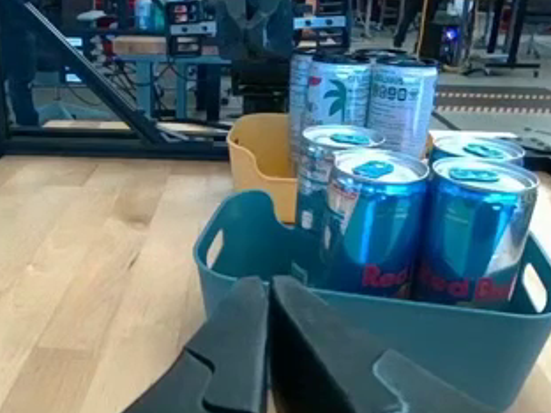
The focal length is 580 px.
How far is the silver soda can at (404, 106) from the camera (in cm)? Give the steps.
Real size ≈ 5.6 cm
Endpoints: (370, 102), (431, 110)
Size in the image = sqrt((431 - 370)^2 + (110 - 102)^2) = 62 px
Distance from the camera = focal length * real size / size in the image = 580 * 5.6 / 62 = 52.4 cm
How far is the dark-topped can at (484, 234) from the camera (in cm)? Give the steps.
Real size ≈ 4.6 cm
Endpoints: (426, 226), (524, 240)
Size in the image = sqrt((524 - 426)^2 + (240 - 226)^2) = 99 px
Distance from the camera = focal length * real size / size in the image = 580 * 4.6 / 99 = 26.9 cm
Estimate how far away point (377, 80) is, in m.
0.512
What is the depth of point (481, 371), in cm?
29.1
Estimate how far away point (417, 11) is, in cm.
473.5
